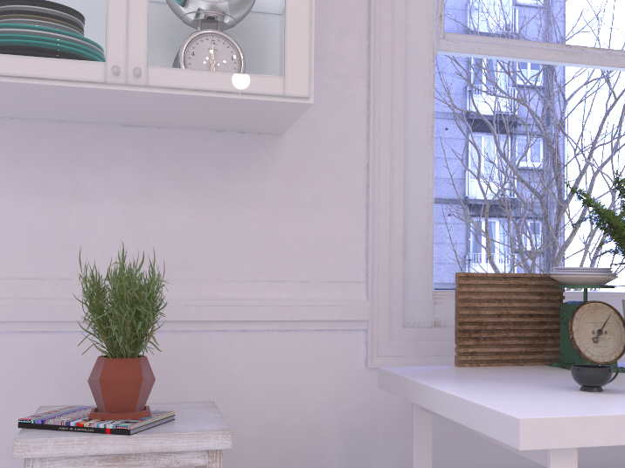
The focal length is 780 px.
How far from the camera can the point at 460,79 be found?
19.4ft

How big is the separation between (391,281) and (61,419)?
101cm

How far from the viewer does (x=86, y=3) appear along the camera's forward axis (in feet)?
5.51

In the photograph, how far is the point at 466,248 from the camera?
584cm

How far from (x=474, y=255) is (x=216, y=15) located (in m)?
4.41

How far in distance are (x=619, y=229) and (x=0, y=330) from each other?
153 centimetres

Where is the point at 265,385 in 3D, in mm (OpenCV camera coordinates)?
(-128, 414, 2110)

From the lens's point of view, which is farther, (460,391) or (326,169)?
(326,169)

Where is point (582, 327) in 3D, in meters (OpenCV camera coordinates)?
(0.65, 0.23, 1.82)

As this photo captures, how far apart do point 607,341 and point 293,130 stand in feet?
3.27

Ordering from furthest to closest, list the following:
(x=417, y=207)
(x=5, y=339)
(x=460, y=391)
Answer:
(x=417, y=207), (x=5, y=339), (x=460, y=391)

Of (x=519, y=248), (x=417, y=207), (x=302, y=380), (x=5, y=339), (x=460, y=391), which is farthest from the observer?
(x=519, y=248)

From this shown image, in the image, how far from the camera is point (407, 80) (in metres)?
2.29

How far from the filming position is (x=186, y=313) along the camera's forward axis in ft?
6.74

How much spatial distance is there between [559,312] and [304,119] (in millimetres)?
865

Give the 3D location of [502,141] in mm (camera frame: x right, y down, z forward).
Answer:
(1468, -714, 5961)

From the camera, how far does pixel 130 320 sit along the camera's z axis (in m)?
1.54

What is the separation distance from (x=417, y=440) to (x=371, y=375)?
350 mm

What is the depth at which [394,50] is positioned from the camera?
7.37 feet

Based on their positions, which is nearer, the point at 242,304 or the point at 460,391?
the point at 460,391

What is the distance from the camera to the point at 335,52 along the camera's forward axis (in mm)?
2208

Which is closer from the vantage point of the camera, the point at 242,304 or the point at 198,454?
the point at 198,454

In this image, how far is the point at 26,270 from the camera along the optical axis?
1998 millimetres
